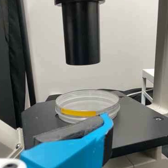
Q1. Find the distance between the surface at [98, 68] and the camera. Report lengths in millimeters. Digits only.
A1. 875

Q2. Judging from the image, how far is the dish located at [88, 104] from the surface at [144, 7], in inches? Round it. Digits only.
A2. 27

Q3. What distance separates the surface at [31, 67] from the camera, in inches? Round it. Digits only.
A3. 35

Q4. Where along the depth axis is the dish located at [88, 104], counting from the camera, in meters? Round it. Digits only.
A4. 0.27

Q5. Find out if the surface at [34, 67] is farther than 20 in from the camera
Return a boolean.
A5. true

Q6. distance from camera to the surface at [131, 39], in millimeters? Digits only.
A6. 850

